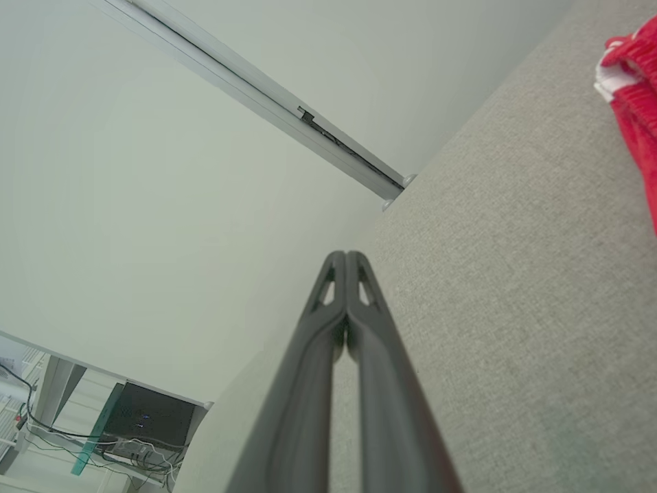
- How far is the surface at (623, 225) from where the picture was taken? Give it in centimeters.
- The depth is 15.5cm.
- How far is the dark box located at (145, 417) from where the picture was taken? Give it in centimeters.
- I'd say 186.5cm.
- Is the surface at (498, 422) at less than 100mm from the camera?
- nope
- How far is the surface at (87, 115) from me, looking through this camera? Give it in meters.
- Roughly 0.657m from the viewpoint.
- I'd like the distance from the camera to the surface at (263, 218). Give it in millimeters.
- Its depth is about 756mm.
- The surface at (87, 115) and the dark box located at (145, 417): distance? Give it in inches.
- 69.8in
